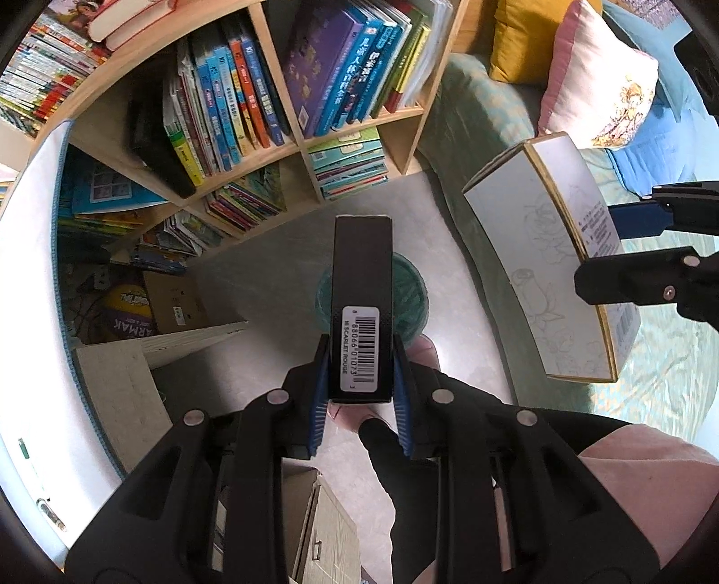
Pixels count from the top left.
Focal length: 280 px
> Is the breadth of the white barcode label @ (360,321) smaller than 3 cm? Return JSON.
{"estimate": true}
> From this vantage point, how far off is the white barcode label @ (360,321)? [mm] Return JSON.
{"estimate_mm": 101}
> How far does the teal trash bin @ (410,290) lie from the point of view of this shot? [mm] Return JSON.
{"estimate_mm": 648}
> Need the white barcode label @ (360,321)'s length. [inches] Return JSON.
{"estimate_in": 1.3}
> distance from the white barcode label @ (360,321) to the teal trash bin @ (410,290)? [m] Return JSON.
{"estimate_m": 0.559}
